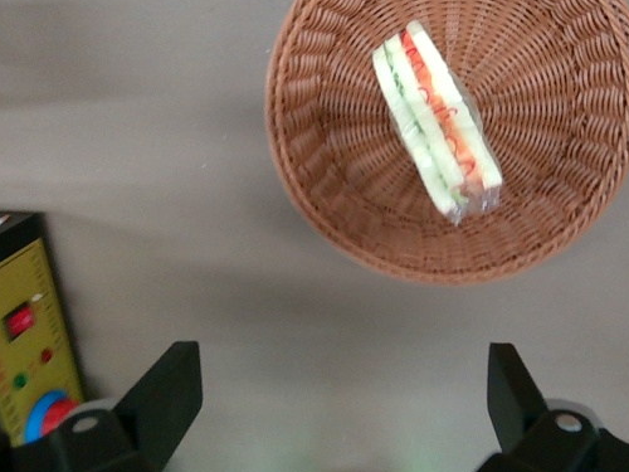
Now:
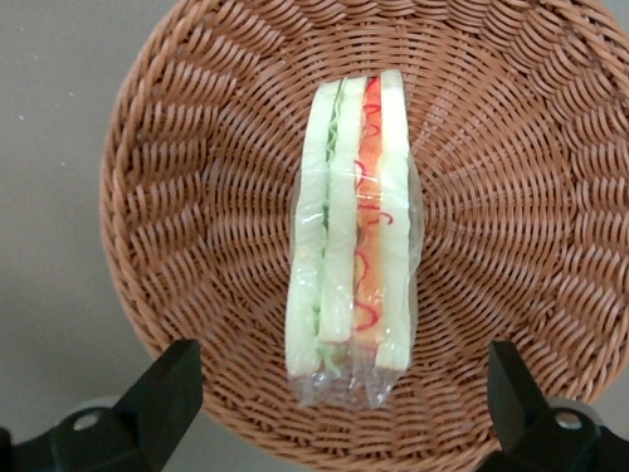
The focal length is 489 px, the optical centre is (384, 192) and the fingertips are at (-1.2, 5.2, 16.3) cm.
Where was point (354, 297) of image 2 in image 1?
[456, 160]
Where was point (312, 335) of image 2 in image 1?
[444, 189]
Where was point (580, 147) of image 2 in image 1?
[578, 42]
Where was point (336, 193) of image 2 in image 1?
[418, 111]
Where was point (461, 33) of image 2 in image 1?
out of view
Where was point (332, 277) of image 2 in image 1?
[440, 155]
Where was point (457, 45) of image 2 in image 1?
out of view
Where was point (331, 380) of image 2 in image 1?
[465, 206]
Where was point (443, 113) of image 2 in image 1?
[481, 33]
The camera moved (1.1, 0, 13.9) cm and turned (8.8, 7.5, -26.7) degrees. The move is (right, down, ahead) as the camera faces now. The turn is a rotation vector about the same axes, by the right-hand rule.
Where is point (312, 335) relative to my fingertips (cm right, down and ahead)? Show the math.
Match in image 1: (444, 189)
Lens distortion: small
Corrected for the turn = (444, 189) rotated by (-8.8, -7.5, 26.7) degrees = (360, 275)
Disparity in y = 275 − 335 = -60 px
Pixels from centre = 275 − 192 = 83 px
Depth = (focal length × move down − pixels from centre × move ahead) / disparity = (489 × 0 − 83 × 13.9) / (-60) = (0 − 1153.7) / (-60) = -1153.7 / (-60) = 19.2 cm
Right of the camera = (x − centre x) × depth / focal length = (312 − 384) × 19.2 / 489 = -2.8 cm
Down from the camera = (y − centre y) × depth / focal length = (335 − 192) × 19.2 / 489 = 5.6 cm
From the fingertips = (right, down, depth) − fingertips = (-2.8, 5.6, 19.2) − (-1.2, 5.2, 16.3) = (-1.6, 0.4, 2.9) cm
Would the fingertips close on that exact spot? no
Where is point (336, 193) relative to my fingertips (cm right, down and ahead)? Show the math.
Match in image 1: (418, 111)
Lens distortion: small
Corrected for the turn = (418, 111) rotated by (-8.8, -7.5, 26.7) degrees = (371, 193)
Disparity in x = 371 − 336 = 35 px
Pixels from centre = 371 − 384 = -13 px
Depth = (focal length × move right − pixels from centre × move ahead) / disparity = (489 × 1.1 − (-13) × 13.9) / 35 = (537.9 − (-180.7)) / 35 = 718.6 / 35 = 20.5 cm
Right of the camera = (x − centre x) × depth / focal length = (336 − 384) × 20.5 / 489 = -2.0 cm
Down from the camera = (y − centre y) × depth / focal length = (193 − 192) × 20.5 / 489 = 0.0 cm
From the fingertips = (right, down, depth) − fingertips = (-2.0, 0.0, 20.5) − (-1.2, 5.2, 16.3) = (-0.8, -5.2, 4.2) cm
Would the fingertips close on that exact spot? no
